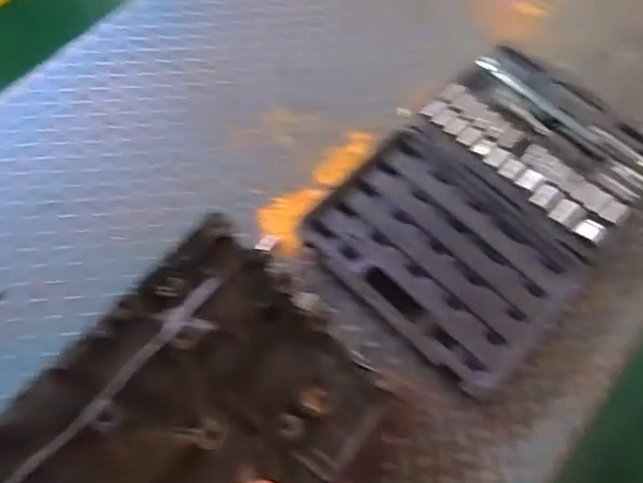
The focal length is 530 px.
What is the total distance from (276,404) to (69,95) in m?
0.720

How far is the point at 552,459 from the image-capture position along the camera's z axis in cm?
72.6

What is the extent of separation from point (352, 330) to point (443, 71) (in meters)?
0.715

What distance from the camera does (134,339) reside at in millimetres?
494

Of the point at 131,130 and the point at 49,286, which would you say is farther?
the point at 131,130

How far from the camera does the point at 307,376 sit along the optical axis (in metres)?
0.557

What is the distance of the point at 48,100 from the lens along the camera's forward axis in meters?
0.948

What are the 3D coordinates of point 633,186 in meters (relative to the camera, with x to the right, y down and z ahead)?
(0.490, -0.086, 0.833)

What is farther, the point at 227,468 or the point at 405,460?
the point at 405,460

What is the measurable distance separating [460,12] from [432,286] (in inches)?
26.51

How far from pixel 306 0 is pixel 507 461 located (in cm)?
95.4

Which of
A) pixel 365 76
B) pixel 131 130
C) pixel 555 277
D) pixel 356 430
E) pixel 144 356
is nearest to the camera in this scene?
pixel 144 356

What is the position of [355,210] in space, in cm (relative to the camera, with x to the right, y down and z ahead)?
(5.4, -4.9, 84.7)

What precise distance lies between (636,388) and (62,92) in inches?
69.67

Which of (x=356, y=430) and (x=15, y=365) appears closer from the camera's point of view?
(x=356, y=430)

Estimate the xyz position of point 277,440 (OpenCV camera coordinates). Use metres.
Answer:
(-0.044, 0.199, 0.539)

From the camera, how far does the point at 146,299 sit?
499 mm

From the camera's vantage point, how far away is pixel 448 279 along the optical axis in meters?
0.792

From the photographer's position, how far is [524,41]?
1.109m

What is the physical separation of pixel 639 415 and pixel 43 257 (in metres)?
1.707

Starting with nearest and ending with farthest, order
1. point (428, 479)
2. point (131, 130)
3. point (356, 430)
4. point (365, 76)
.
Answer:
point (356, 430) < point (428, 479) < point (131, 130) < point (365, 76)

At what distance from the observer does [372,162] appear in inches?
34.35

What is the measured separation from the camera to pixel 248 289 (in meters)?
0.542
